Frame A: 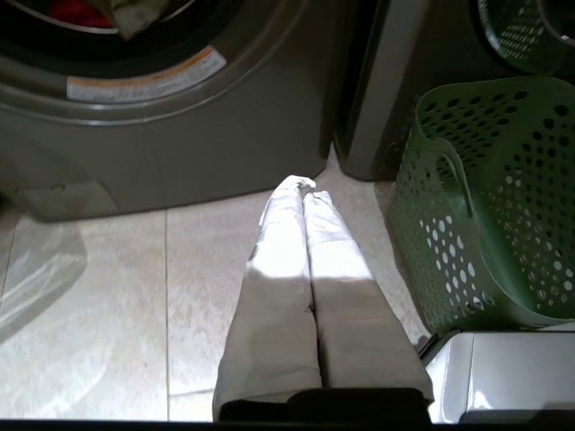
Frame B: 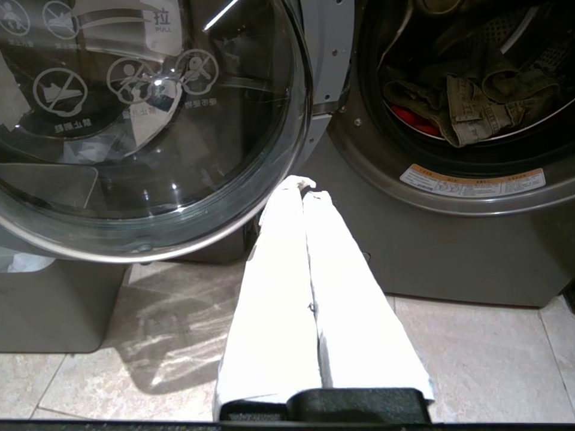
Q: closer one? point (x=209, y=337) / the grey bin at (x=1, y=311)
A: the grey bin at (x=1, y=311)
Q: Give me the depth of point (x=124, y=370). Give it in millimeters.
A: 752 millimeters
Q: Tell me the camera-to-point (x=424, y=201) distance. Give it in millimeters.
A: 724 millimeters
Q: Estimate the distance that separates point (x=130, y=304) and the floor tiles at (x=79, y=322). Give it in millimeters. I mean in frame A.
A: 100 millimeters
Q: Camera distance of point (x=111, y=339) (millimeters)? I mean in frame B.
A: 795 millimeters
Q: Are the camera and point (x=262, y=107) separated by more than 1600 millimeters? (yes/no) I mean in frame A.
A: no
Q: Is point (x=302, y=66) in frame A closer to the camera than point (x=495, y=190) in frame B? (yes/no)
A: yes
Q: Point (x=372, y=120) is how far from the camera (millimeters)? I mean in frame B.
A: 653 millimeters
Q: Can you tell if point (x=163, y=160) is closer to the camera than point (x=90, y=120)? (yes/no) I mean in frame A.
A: no
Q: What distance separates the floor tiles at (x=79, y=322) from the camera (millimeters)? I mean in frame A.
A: 733 millimeters
